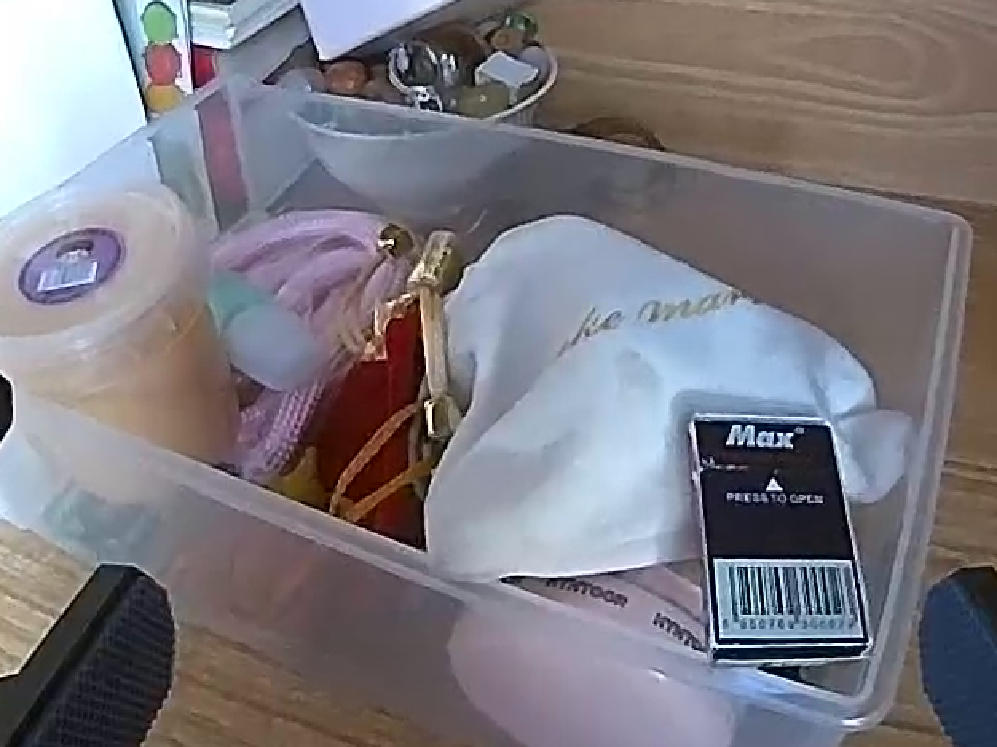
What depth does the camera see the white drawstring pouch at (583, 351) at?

Around 18.5cm

